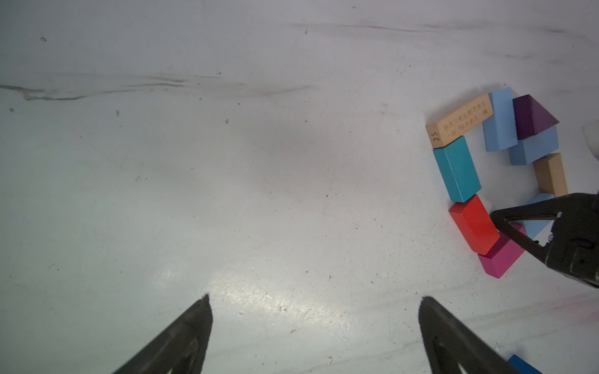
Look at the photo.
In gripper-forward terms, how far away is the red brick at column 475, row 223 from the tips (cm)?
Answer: 12.0
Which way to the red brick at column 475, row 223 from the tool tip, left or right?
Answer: right
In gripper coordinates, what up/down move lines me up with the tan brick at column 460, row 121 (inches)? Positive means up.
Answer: 1.8
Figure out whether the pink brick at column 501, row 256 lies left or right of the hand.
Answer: right
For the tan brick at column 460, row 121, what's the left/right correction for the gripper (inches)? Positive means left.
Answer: -6.2
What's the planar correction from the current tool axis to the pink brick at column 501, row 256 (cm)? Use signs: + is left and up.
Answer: -22.0, -8.4
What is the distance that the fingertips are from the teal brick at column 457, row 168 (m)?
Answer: 0.207
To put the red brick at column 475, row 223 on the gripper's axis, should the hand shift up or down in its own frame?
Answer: down
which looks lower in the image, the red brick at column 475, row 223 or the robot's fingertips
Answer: the robot's fingertips
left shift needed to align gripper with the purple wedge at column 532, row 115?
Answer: no
